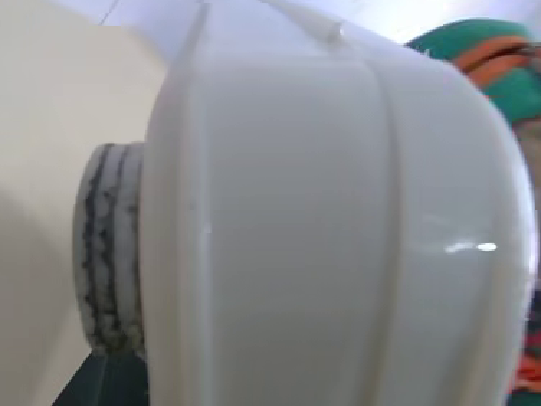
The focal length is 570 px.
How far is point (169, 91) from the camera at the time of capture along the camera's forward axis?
0.061 meters

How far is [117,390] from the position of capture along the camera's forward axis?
65 millimetres

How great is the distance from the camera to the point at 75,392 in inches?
2.57

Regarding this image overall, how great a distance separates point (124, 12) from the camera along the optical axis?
2.176ft

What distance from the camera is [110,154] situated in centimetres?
6.1

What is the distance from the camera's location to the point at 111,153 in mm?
61

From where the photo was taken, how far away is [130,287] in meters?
0.056
